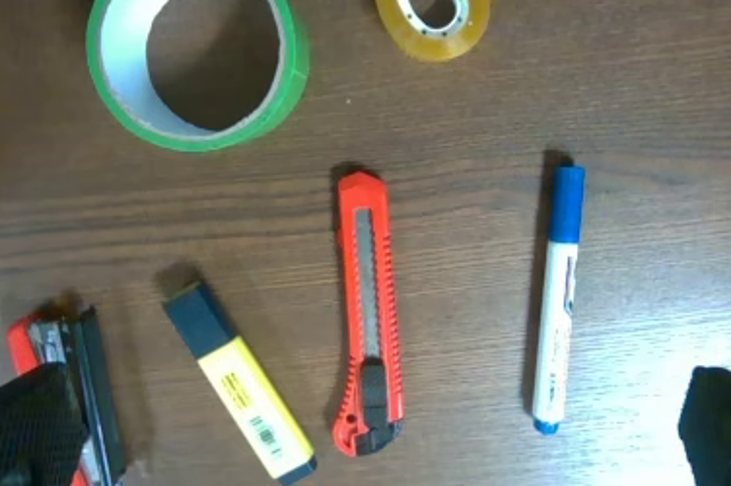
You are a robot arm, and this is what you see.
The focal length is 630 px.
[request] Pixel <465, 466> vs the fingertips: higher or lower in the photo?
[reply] Pixel <465, 466> is lower in the photo.
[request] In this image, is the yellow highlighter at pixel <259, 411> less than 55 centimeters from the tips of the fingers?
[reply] yep
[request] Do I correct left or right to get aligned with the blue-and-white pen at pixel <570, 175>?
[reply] Right, I think.
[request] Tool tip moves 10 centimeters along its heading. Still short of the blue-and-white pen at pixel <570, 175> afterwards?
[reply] yep
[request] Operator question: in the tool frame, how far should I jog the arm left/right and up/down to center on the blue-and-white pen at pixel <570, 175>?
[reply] It's 9.0 centimeters to the right and 6.3 centimeters down.
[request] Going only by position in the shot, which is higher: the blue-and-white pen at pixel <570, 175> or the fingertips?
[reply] In the shot, the blue-and-white pen at pixel <570, 175> appears higher than the fingertips.
